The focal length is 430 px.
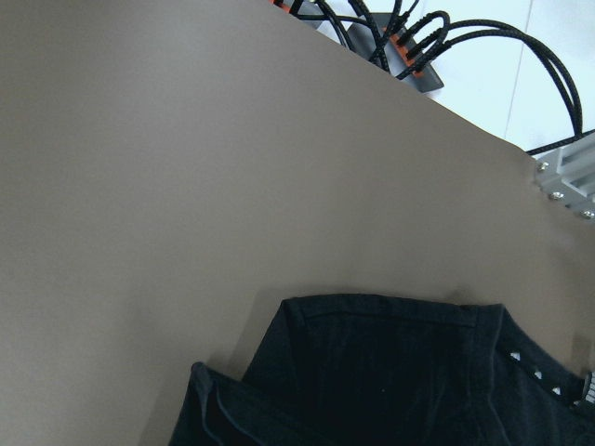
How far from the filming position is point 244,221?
10.33 inches

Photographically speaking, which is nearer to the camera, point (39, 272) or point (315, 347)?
point (39, 272)

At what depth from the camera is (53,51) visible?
0.25 m

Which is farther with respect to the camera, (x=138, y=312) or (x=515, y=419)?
(x=515, y=419)

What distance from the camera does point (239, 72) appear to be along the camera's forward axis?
292 millimetres

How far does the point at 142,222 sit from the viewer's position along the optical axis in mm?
241

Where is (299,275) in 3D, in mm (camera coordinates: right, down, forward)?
(1, 31, 265)

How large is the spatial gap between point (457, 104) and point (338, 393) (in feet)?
1.11

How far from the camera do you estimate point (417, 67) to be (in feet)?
1.28

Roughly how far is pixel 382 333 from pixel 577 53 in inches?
20.39

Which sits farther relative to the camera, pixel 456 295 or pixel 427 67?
pixel 427 67

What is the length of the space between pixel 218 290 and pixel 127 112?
0.389 feet

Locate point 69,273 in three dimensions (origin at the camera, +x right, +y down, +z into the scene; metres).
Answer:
(-0.117, 0.025, 0.221)

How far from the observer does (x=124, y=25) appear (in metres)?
0.27

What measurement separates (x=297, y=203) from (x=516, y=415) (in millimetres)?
203

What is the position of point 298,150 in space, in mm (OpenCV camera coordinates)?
(1, -50, 290)

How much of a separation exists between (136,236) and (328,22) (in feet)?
0.88

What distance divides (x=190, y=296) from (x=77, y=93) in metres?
0.14

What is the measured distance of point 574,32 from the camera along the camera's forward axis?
0.57m

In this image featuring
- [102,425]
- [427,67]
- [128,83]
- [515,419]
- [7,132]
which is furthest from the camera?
[427,67]

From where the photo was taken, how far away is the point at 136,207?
243mm

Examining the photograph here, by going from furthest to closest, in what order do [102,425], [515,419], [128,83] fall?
[515,419]
[128,83]
[102,425]

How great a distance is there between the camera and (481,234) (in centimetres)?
32.3
